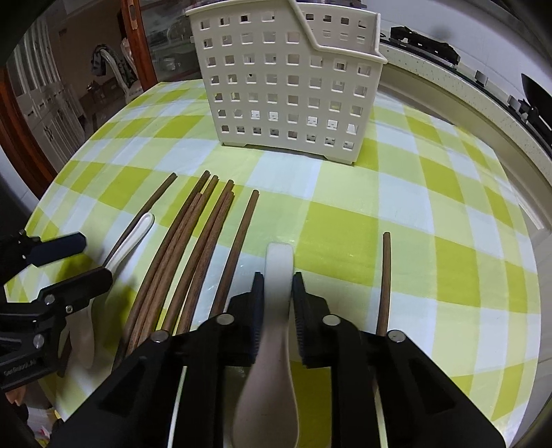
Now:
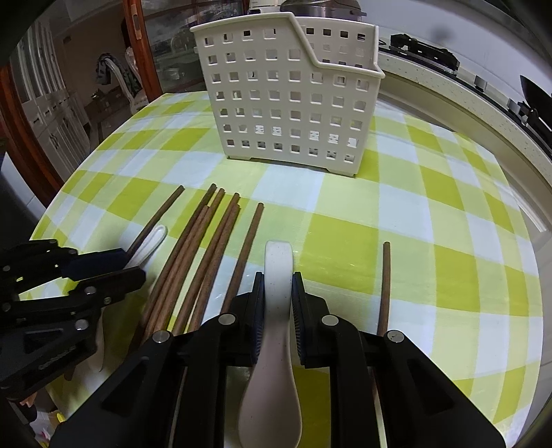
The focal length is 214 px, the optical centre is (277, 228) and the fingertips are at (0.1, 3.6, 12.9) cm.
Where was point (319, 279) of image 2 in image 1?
[317, 270]
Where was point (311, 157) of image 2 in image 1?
[309, 144]
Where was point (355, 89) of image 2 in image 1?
[356, 74]
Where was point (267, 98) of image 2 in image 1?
[263, 82]
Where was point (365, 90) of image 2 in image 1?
[367, 75]
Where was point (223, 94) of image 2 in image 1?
[218, 79]
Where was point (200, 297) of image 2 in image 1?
[192, 288]
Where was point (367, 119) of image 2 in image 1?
[368, 106]
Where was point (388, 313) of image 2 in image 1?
[389, 307]
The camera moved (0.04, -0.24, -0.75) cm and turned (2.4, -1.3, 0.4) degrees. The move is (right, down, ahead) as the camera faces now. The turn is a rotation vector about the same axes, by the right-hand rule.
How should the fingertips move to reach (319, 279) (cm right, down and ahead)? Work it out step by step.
Same point in image 1: (317, 270)
Lens distortion: small
Without the rotation = (317, 270) rotated by (-2.4, 1.3, -0.4) degrees = (323, 279)
Disparity in x = 323 - 319 = 4 px, too small to triangulate
Depth by eye ≈ 14.3 cm
Right of the camera ≈ 2.9 cm
Down from the camera ≈ 3.6 cm
From the fingertips = (right, down, depth) - fingertips = (2.9, 3.6, 14.3) - (0.1, 3.6, 12.9) = (2.8, 0.0, 1.4) cm
Between the fingers? maybe
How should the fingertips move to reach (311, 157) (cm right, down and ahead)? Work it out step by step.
Same point in image 1: (309, 144)
Lens distortion: small
Without the rotation = (309, 144) rotated by (-2.4, 1.3, -0.4) degrees = (313, 154)
Disparity in y = 154 - 157 = -3 px, too small to triangulate
Depth by eye ≈ 19.3 cm
Right of the camera ≈ 3.2 cm
Down from the camera ≈ -6.7 cm
From the fingertips = (right, down, depth) - fingertips = (3.2, -6.7, 19.3) - (0.1, 3.6, 12.9) = (3.1, -10.3, 6.4) cm
Between the fingers? no
